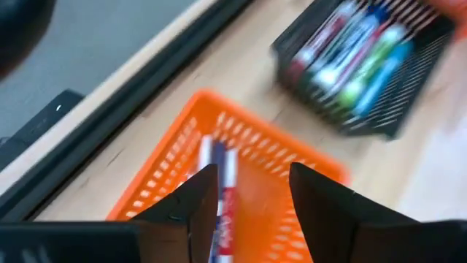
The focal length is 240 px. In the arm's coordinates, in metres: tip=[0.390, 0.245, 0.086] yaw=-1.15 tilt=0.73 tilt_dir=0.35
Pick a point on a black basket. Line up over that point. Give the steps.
Black basket: pixel (430, 26)
Where the gripper would land: (241, 197)
Offset right in the image: about 0.180 m
Offset up in the image: about 0.154 m
Image right, in the arm's axes = (cos(yaw), sin(yaw)) = (cos(-1.15), sin(-1.15)) = (0.408, -0.913)
Image up, in the arm's axes = (-sin(yaw), cos(yaw)) = (0.913, 0.408)
Move = offset right * image right + offset up * image up = 0.180 * (0.408, -0.913) + 0.154 * (0.913, 0.408) = (0.214, -0.102) m
Target = tip + move = (0.390, 0.245) + (0.214, -0.102) = (0.604, 0.143) m
Distance to move = sqrt(0.214^2 + (-0.102)^2) = 0.237 m
Lined up to begin with (within 0.02 m)? 0.237 >= 0.02, so no
